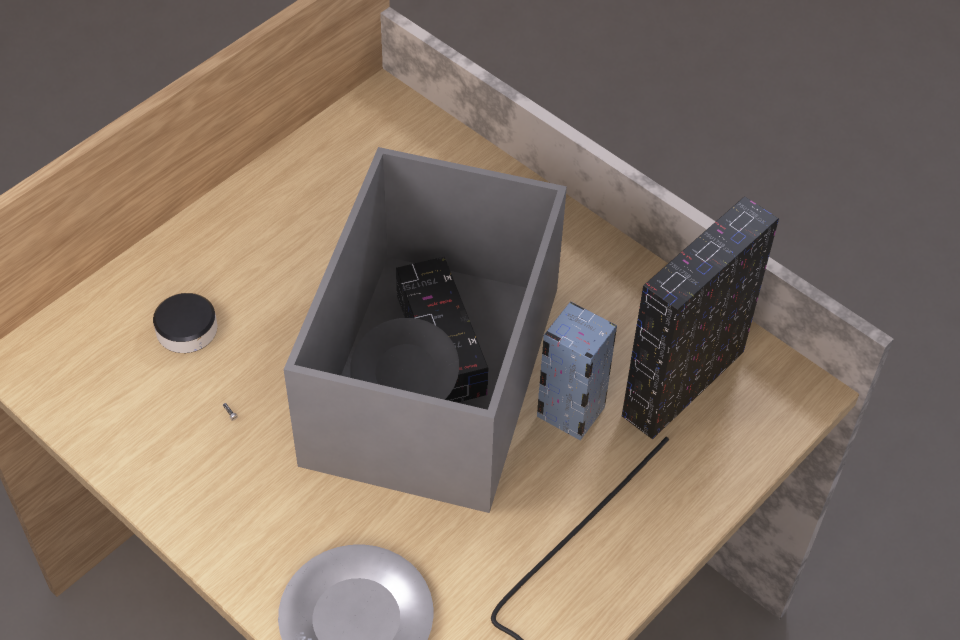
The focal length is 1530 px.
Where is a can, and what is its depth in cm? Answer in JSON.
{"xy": [185, 322], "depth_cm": 209.6}
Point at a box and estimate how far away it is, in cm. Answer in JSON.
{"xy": [575, 370], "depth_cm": 192.2}
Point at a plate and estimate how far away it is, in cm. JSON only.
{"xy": [407, 357], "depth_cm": 201.8}
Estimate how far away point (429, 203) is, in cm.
209.7
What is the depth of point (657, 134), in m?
3.312
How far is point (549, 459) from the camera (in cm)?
201.5
